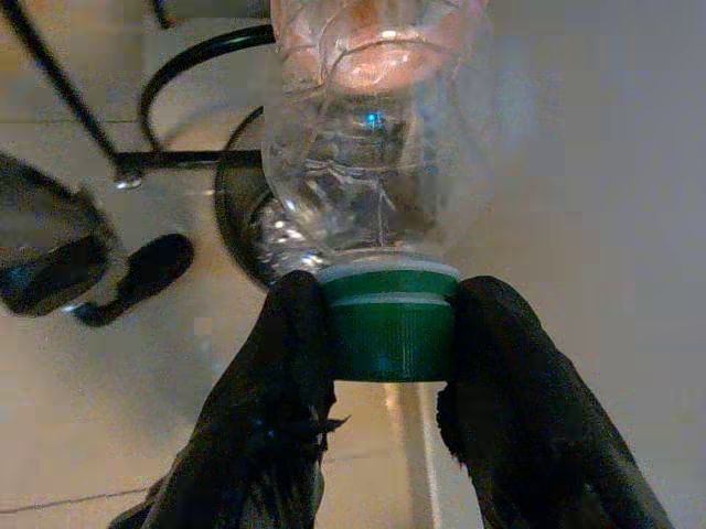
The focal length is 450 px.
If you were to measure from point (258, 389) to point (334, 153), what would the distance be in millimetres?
68

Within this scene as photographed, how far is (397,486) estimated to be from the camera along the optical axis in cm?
68.4

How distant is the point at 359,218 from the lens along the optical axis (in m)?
0.11

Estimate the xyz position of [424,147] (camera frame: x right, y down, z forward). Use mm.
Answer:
(18, -28, 112)

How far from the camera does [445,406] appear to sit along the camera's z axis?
9.1 cm

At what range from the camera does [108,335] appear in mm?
648

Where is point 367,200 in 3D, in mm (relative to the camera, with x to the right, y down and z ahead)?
(4, -14, 109)

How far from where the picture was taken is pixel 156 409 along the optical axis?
64.0 cm

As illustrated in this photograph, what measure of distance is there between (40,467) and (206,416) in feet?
2.42

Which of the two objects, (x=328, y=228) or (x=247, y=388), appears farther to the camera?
(x=328, y=228)

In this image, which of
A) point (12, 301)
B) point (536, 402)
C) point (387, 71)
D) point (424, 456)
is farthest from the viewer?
point (424, 456)

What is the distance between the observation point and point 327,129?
11.5 centimetres

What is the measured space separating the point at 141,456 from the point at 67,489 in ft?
0.34

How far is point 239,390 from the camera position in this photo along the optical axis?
0.07m

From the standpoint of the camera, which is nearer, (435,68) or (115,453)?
(435,68)

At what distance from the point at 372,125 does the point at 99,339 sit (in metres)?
0.67

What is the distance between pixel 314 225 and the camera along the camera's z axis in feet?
0.38

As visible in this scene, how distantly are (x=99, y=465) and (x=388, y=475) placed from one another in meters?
0.42

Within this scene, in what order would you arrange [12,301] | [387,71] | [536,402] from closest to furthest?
[536,402], [387,71], [12,301]

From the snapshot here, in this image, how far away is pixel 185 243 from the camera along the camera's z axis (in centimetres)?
66.3

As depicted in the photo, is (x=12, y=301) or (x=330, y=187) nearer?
(x=330, y=187)

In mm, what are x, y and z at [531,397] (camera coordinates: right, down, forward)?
(26, 20, 64)

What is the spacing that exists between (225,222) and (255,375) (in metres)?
0.52
